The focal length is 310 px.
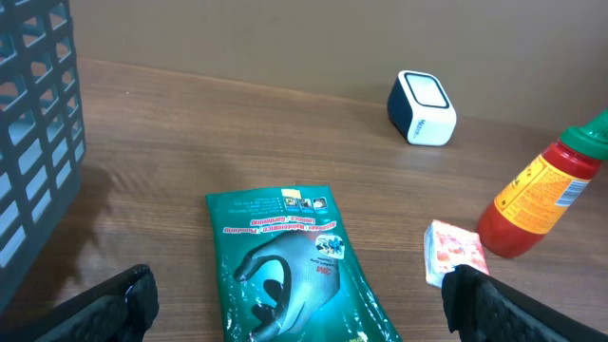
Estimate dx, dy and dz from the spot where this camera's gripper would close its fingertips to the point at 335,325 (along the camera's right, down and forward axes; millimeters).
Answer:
(24, 82, 137)

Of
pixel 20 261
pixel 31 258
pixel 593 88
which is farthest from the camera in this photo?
pixel 593 88

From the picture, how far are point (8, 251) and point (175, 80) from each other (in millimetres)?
411

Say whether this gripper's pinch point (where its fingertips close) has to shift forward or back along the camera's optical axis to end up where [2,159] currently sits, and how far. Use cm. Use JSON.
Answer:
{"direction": "forward", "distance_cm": 7.4}

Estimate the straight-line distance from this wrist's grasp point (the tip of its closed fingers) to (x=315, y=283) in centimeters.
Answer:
17.2

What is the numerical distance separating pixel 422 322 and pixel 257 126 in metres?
0.338

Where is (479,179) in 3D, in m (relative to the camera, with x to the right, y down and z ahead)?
(0.276, 0.011, 0.488)

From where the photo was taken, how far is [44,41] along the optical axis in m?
0.197

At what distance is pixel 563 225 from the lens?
0.434 meters

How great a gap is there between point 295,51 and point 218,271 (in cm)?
44.0

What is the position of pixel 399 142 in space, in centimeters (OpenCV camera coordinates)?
(16.0, -5.0, 52.8)

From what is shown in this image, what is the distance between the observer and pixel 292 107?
21.60 inches

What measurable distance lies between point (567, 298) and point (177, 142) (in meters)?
0.486

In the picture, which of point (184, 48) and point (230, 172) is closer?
point (230, 172)

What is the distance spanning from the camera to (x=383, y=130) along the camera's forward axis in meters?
0.552

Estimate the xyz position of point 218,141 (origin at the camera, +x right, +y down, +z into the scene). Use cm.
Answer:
(-12.1, -4.3, 42.4)

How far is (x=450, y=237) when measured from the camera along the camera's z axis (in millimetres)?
326

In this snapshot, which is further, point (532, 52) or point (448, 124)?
point (532, 52)

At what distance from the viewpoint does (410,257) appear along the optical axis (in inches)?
12.82

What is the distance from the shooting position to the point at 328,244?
0.297 m

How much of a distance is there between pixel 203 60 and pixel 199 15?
7.5 cm

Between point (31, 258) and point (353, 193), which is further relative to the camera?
point (353, 193)

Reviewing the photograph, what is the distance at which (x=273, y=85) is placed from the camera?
1.977ft

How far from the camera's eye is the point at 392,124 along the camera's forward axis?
577 mm

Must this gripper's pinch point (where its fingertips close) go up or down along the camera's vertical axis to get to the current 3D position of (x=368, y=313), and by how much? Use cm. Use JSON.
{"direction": "down", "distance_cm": 8.0}

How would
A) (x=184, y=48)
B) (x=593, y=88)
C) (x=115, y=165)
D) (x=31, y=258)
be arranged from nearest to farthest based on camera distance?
(x=31, y=258) < (x=115, y=165) < (x=184, y=48) < (x=593, y=88)

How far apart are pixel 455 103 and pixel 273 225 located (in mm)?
549
